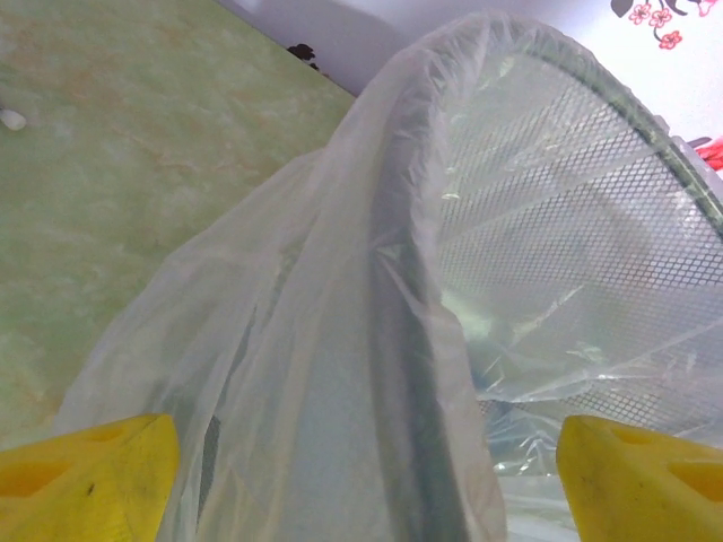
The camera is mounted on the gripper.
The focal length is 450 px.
- How far into the scene is pixel <578, 276>, counting from the camera?
- Around 9.8 inches
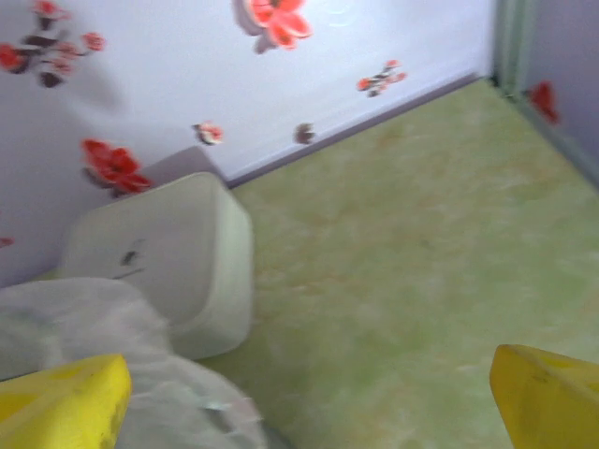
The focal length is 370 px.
- How far into the scene is pixel <535, 92>, counting from the camera?
- Around 20.4 inches
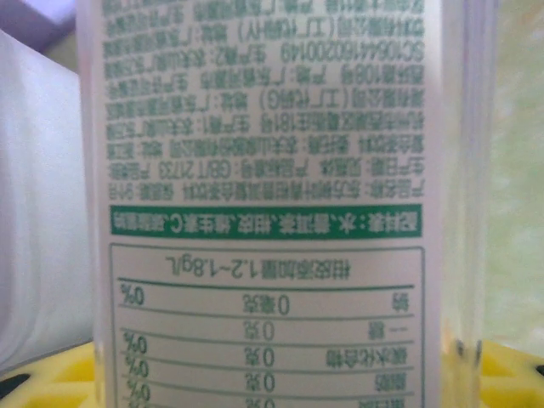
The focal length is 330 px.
- How far into the scene is pixel <367, 349>, counting from the camera?
- Around 2.0 inches
